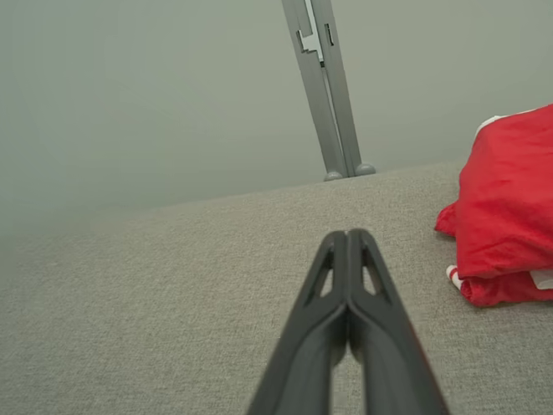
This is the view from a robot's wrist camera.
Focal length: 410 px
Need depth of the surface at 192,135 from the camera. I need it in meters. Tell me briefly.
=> The camera sees the surface at 192,135 at a depth of 0.763 meters.
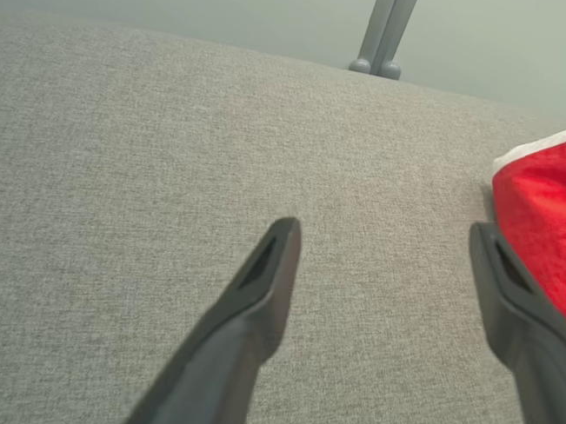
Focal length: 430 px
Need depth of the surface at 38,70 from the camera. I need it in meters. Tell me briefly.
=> The camera sees the surface at 38,70 at a depth of 0.302 meters.
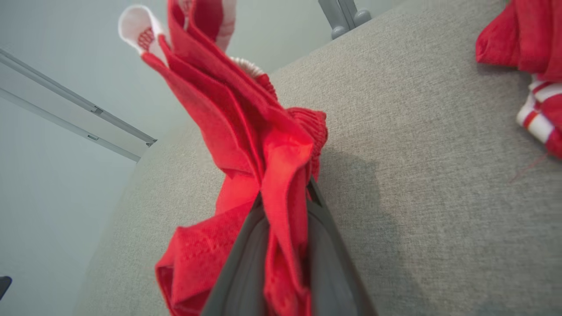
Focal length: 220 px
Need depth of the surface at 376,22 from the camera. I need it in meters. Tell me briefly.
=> The camera sees the surface at 376,22 at a depth of 0.249 meters.
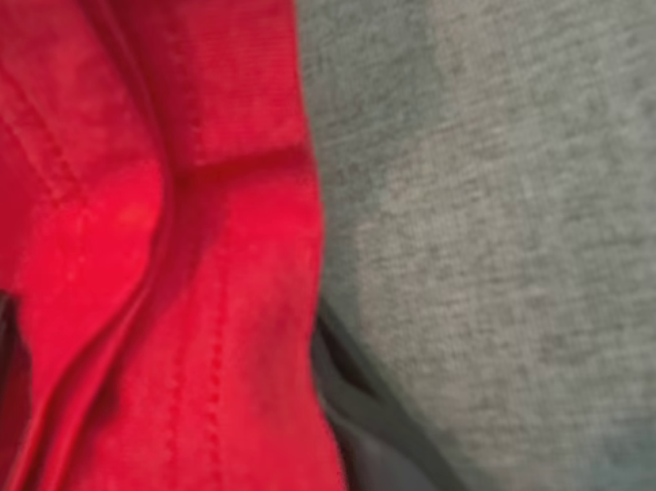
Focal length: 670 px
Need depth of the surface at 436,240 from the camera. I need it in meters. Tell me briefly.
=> The camera sees the surface at 436,240 at a depth of 0.092 meters.
